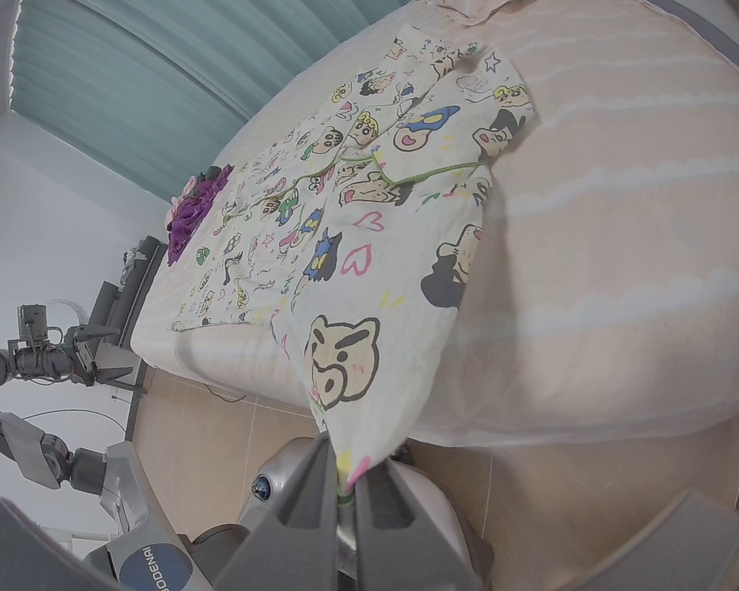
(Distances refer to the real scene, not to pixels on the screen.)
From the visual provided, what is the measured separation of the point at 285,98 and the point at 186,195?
1.897 ft

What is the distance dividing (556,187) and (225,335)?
0.368 m

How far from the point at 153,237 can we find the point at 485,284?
3.084 meters

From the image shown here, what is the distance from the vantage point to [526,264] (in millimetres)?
133

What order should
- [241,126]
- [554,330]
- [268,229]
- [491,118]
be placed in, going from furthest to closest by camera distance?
[241,126] > [268,229] > [491,118] > [554,330]

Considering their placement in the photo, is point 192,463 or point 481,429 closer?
point 481,429

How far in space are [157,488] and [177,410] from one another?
2.082 ft

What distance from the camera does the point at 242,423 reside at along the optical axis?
826 mm

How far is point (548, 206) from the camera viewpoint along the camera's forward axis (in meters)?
0.135

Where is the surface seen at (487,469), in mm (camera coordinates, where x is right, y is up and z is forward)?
(248, -343, 414)

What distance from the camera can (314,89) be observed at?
23.40 inches

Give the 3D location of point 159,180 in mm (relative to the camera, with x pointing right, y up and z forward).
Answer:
(-2041, 1182, 1807)

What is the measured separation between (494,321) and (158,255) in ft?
9.765

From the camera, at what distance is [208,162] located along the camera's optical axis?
1.722m

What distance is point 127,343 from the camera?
5.733 ft

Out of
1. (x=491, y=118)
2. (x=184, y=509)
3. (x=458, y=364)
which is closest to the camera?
(x=458, y=364)

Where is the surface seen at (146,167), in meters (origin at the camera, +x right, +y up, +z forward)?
(-2.083, 1.269, 1.644)

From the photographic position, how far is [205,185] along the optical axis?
768 mm

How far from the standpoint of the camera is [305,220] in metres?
0.277

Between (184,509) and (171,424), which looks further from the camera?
(171,424)

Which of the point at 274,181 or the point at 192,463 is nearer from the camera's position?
the point at 274,181

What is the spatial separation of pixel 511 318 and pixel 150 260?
9.762ft

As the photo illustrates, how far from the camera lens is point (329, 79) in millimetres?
554
